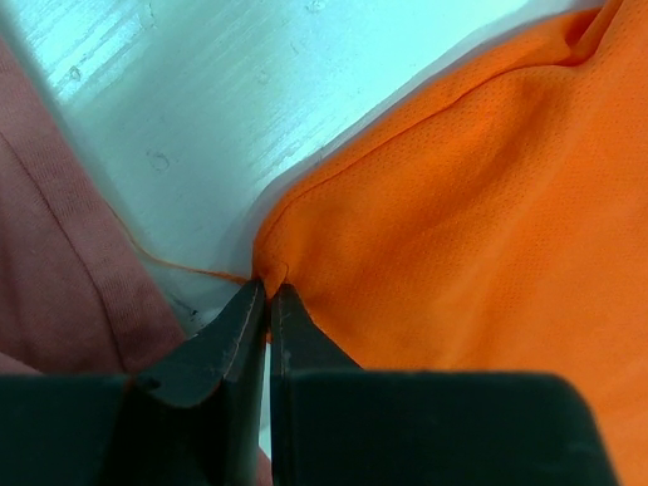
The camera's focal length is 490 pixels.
point <44, 347> camera range ... 115 mm.
point <386, 348> camera range ... 150 mm.
point <217, 126> camera range ... 124 mm.
point <494, 212> camera range ... 136 mm.
